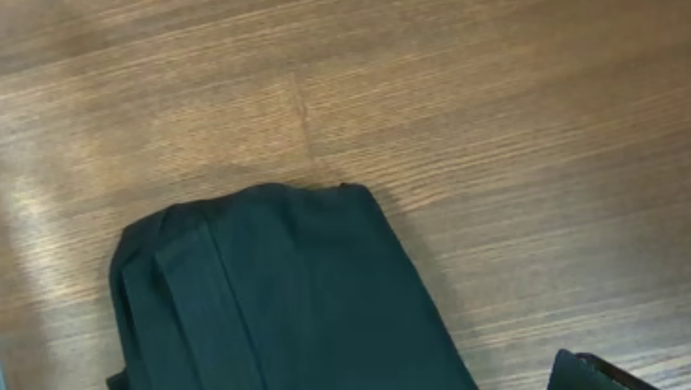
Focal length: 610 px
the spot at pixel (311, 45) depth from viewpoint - 37.6 centimeters
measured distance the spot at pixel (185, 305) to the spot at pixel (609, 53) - 29.5 centimeters
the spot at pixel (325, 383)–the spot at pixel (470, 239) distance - 12.2 centimeters
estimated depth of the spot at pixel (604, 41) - 38.8 centimeters
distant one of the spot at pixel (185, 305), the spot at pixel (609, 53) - the spot at pixel (609, 53)
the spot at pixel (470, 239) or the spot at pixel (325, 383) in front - the spot at pixel (325, 383)
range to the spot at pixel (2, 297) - 35.0 centimeters
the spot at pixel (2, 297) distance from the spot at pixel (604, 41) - 40.2 centimeters
